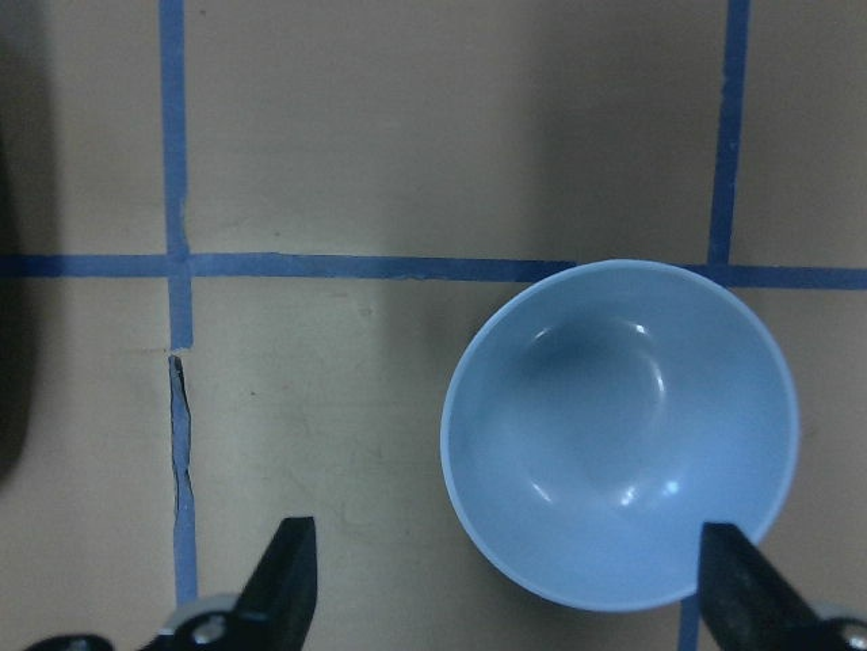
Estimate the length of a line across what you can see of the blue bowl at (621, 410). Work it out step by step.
Physical size ≈ 13.6 cm
Edge pixels: (477, 544), (759, 321)
Size in the image = √((759 - 477)² + (544 - 321)²) = 360 px
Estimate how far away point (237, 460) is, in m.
0.293
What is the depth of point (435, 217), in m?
0.278
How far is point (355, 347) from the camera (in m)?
0.286
